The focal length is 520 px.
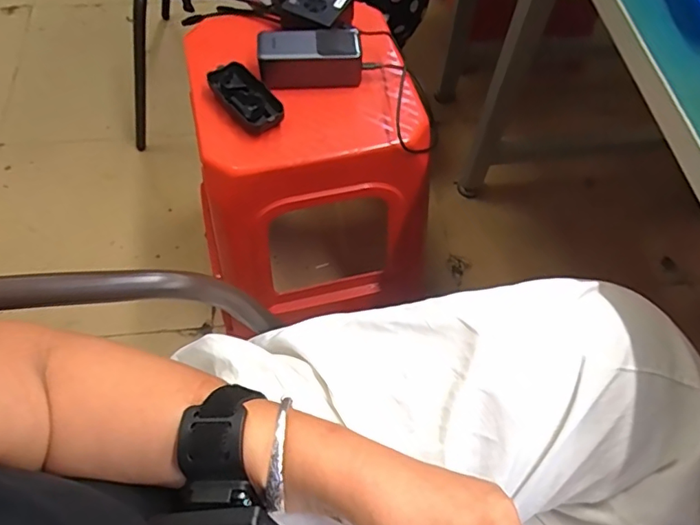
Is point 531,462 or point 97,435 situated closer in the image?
point 97,435

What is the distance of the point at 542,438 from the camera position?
35.1 centimetres

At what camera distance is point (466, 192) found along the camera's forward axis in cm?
121.3

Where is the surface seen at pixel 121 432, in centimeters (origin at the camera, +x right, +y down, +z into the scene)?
(-12.5, 9.3, 28.8)

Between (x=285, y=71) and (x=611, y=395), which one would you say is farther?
(x=285, y=71)

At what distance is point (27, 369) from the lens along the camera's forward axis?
28.7 cm

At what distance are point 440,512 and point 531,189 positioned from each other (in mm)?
1093

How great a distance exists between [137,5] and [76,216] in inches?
19.71

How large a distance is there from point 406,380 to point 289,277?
2.525 feet

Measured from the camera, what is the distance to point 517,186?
1.235 metres

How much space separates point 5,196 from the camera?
4.126 feet

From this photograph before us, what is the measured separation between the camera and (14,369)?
0.281 meters

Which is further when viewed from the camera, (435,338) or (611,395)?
(435,338)

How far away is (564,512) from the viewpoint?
0.385 metres

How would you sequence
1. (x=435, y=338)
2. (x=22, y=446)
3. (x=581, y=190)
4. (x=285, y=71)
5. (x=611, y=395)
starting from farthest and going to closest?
1. (x=581, y=190)
2. (x=285, y=71)
3. (x=435, y=338)
4. (x=611, y=395)
5. (x=22, y=446)

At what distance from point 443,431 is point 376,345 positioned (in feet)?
0.277

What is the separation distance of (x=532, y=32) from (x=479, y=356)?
694 millimetres

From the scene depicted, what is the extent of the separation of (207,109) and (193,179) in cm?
57.8

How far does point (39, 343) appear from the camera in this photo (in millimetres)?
303

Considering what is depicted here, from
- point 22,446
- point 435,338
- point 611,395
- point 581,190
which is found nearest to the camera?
point 22,446

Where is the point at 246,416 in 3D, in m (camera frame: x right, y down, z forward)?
(-0.056, 0.084, 0.283)

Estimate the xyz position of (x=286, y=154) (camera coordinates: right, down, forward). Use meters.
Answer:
(-0.078, -0.133, 0.646)

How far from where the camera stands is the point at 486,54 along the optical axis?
1302 millimetres
